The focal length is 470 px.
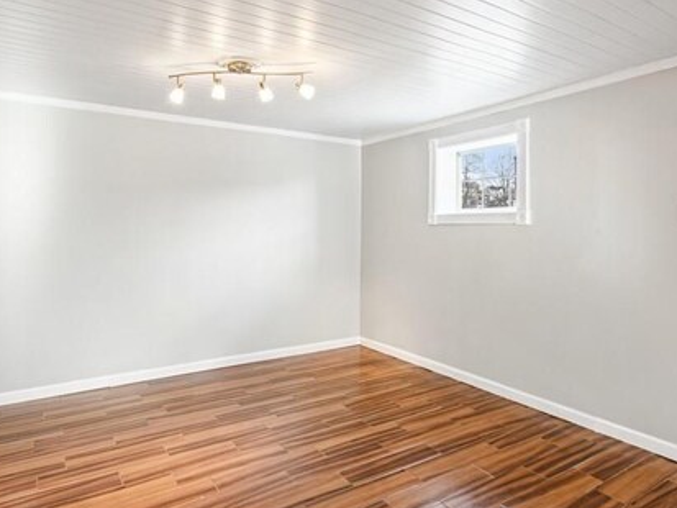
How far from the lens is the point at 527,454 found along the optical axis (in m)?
2.85

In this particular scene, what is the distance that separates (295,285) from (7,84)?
116 inches

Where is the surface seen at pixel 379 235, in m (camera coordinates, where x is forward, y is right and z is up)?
(4.98, 0.42, 0.22)

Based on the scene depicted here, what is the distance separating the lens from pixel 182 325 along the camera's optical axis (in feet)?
13.6

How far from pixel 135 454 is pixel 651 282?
3144 mm

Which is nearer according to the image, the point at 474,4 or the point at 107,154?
the point at 474,4

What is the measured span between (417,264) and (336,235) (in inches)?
38.6

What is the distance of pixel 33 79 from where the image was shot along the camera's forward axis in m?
2.98

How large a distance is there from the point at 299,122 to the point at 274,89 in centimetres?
101

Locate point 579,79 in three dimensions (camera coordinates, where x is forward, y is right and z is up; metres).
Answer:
(3.07, 1.57, 1.15)

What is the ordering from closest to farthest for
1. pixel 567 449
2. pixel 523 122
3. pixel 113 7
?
pixel 113 7
pixel 567 449
pixel 523 122

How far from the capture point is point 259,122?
4.25m

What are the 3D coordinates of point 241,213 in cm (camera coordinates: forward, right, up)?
(440, -92, 39)

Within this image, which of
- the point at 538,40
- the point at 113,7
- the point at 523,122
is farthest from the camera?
the point at 523,122

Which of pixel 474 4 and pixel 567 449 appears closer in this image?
pixel 474 4

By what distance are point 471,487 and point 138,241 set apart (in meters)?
2.99

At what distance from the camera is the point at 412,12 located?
6.82ft

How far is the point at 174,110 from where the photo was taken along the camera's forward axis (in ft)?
12.5

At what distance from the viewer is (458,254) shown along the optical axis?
4.10 meters

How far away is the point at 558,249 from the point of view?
3352mm

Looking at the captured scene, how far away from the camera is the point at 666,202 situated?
277 cm

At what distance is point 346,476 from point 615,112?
2.68 m
